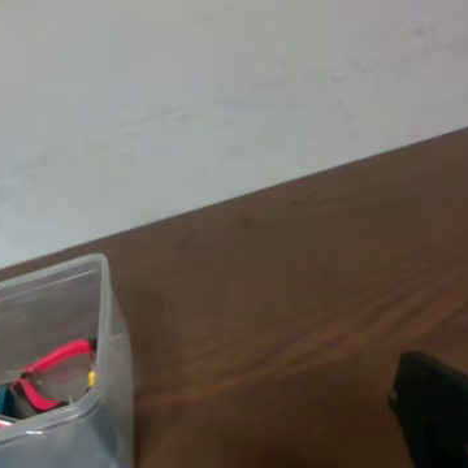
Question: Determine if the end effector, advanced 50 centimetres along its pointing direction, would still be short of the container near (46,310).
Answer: No.

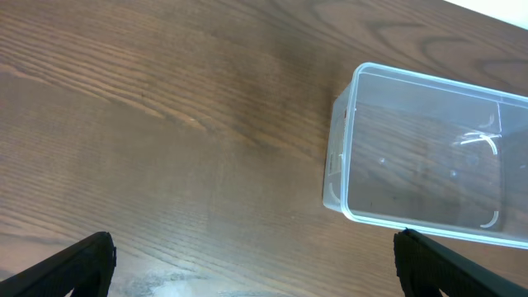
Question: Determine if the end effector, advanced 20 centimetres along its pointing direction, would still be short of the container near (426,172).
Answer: Yes.

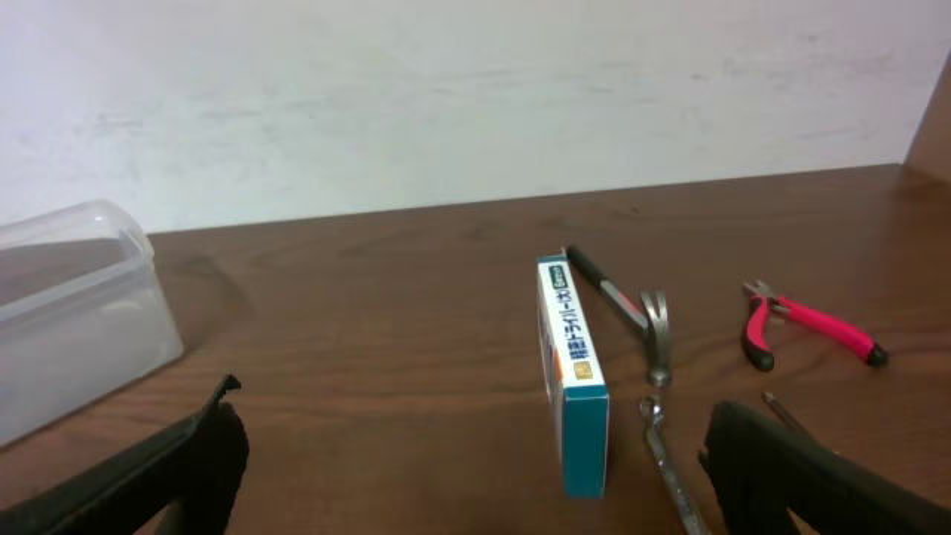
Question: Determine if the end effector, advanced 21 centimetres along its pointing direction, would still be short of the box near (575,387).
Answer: No.

